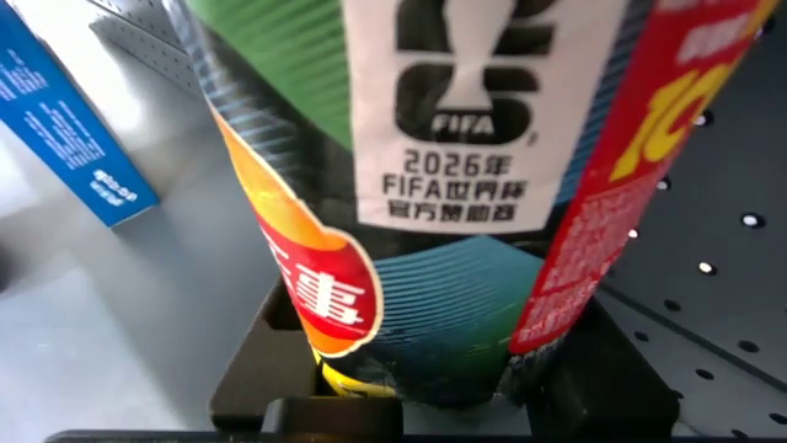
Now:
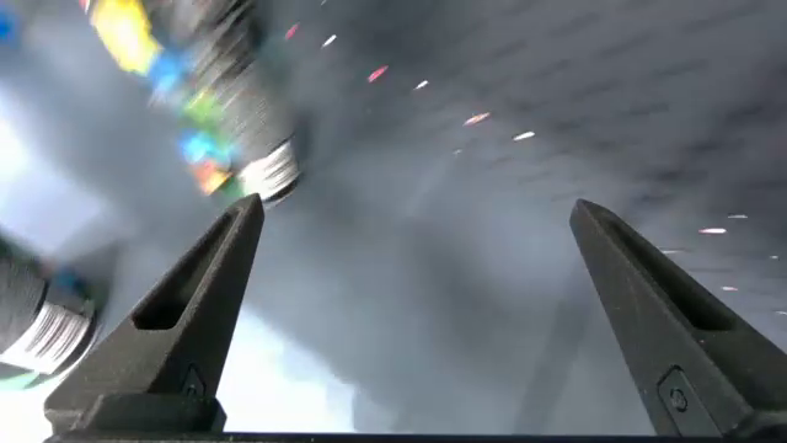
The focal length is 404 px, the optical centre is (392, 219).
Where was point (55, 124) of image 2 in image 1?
[176, 304]
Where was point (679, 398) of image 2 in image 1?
on the gripper
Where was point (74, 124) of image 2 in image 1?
[193, 306]
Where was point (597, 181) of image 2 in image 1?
out of view
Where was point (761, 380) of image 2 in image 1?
on the gripper
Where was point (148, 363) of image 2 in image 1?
on the gripper
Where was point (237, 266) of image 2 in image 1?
on the gripper
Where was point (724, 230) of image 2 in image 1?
out of view
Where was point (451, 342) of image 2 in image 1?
out of view
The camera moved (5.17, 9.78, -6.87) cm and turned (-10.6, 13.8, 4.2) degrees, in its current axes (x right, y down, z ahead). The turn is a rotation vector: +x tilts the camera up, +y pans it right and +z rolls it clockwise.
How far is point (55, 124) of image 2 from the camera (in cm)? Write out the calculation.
In image 1: (176, 304)
Lens distortion: small
With the camera's turn undone = (176, 304) rotated by (10.6, -13.8, -4.2) degrees = (44, 258)
Shift in y = 258 − 124 = 134 px
Pixels from centre = 258 − 219 = 39 px
Depth = (focal length × move down − pixels from centre × move ahead) / shift = (404 × 9.78 − 39 × (-6.87)) / 134 = (3951.12 − (-267.93)) / 134 = 4219.05 / 134 = 31.5 cm
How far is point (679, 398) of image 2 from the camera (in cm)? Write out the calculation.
In image 1: it moves with the camera, so can't triangulate
Estimated depth ≈ 7.7 cm
